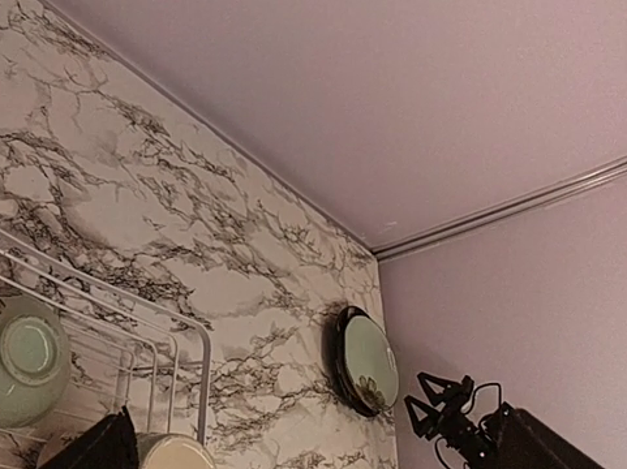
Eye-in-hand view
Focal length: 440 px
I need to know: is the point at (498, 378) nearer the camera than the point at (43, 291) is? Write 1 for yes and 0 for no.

0

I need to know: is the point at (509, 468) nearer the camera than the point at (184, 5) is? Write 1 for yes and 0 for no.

1

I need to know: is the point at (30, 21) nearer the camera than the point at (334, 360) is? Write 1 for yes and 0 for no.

1

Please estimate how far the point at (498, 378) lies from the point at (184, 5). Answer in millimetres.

906 millimeters.

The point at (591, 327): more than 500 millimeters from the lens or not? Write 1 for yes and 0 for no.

1

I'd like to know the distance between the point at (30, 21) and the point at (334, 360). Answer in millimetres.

700 millimeters.

